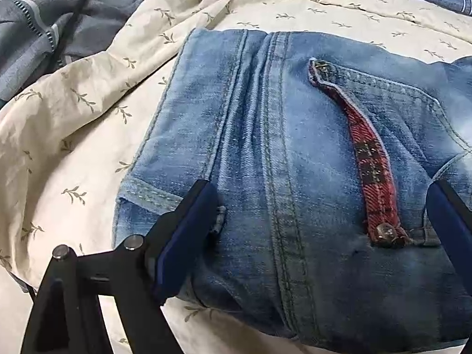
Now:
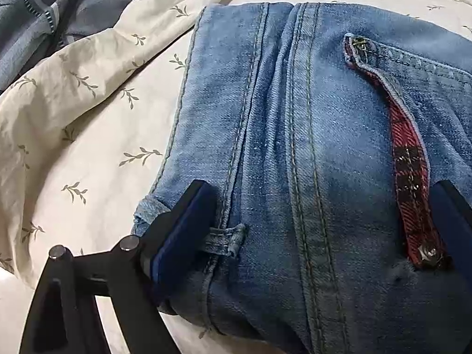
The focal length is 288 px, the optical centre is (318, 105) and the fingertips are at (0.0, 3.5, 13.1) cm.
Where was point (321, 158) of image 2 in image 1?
[290, 149]
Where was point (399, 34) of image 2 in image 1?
[358, 58]
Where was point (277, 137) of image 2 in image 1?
[254, 132]
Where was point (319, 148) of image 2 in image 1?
[288, 141]
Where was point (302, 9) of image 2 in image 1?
[275, 36]
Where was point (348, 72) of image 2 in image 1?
[312, 87]
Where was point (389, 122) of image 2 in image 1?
[348, 125]
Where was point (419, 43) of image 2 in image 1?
[376, 65]
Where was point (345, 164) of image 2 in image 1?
[311, 155]
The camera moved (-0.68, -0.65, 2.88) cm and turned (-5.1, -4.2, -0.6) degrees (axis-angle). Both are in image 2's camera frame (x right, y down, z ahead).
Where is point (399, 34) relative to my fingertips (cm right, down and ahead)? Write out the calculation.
Match in image 1: (358, 58)
Lens distortion: too large to triangulate
Depth ≈ 15.9 cm
Right of the camera ≈ 4.7 cm
Down from the camera ≈ -4.1 cm
Offset = (right, down, depth) - fingertips = (4.7, -4.1, 15.9) - (0.0, 3.5, 13.1) = (4.7, -7.6, 2.8) cm
If I closed now, would that point be between the fingertips? no
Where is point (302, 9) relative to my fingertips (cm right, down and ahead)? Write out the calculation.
Match in image 1: (275, 36)
Lens distortion: small
Corrected for the turn = (275, 36) rotated by (5.1, 4.2, 0.6) degrees = (296, 9)
Parallax in x = 296 - 302 = -6 px, too small to triangulate
Depth ≈ 16.2 cm
Right of the camera ≈ -1.0 cm
Down from the camera ≈ -5.6 cm
Offset = (right, down, depth) - fingertips = (-1.0, -5.6, 16.2) - (0.0, 3.5, 13.1) = (-1.0, -9.1, 3.1) cm
If I closed now, would that point be between the fingertips? no
